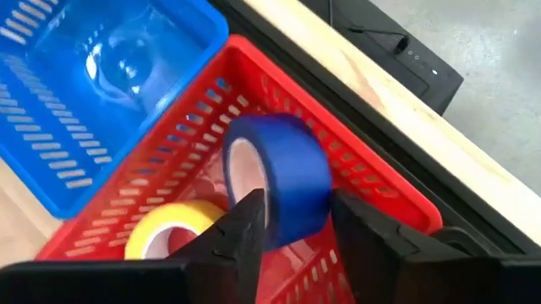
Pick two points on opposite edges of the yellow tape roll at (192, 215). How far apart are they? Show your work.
True size ≈ 5.3 cm
Edge pixels: (125, 256), (206, 201)
Size in pixels = √((206 - 125)² + (256 - 201)²) = 98 px
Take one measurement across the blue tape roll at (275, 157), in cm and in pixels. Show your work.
True size ≈ 5.2 cm
Edge pixels: (264, 116), (292, 241)
Size in pixels = √((292 - 264)² + (241 - 116)²) = 128 px
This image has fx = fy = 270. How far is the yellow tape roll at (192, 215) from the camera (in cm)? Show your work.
Distance from the camera = focal length × true size / size in pixels = 270 × 5.3 / 98 = 14.6 cm
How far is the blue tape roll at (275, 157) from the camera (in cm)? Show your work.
Distance from the camera = focal length × true size / size in pixels = 270 × 5.2 / 128 = 11.0 cm
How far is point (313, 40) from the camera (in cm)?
16.0
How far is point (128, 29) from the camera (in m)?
0.180
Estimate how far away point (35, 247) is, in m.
0.188
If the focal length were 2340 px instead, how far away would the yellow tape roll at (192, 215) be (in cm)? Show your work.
Distance from the camera = focal length × true size / size in pixels = 2340 × 5.3 / 98 = 126.6 cm
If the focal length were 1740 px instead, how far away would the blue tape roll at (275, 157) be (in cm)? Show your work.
Distance from the camera = focal length × true size / size in pixels = 1740 × 5.2 / 128 = 70.7 cm
